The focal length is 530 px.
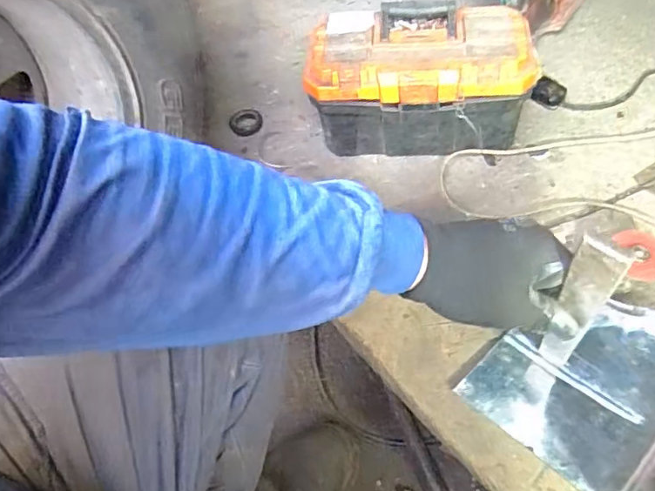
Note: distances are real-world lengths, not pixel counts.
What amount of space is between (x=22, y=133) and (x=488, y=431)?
0.397 m

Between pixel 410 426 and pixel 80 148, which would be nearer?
pixel 80 148

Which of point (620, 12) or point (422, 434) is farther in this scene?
point (620, 12)

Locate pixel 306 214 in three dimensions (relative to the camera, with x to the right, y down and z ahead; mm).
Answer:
(-13, -20, 349)

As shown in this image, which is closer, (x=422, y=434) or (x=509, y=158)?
(x=422, y=434)

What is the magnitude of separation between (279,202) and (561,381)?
30.6cm

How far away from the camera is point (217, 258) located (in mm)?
336

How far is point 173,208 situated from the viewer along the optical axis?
315 mm

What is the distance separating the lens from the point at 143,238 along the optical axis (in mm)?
318

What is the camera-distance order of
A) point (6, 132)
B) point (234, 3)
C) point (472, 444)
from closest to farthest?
point (6, 132) < point (472, 444) < point (234, 3)

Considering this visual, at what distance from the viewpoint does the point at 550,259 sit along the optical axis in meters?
0.374

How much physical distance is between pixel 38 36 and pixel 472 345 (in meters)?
0.634

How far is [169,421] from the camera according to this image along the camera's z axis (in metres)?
0.399

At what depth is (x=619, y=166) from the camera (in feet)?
3.177

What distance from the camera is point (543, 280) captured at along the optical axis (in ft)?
1.260

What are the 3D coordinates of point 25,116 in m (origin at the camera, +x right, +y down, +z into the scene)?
(-0.158, -0.068, 0.299)

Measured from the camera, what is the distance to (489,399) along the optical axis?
0.449 m

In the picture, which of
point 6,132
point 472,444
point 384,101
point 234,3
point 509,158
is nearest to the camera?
point 6,132

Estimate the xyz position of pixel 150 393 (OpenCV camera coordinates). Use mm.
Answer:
(-129, 109, 399)

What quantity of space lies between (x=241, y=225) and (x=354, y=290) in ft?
0.279

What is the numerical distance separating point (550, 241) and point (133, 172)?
279 mm

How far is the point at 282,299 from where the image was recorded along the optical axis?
1.214 feet

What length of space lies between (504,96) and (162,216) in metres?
0.725
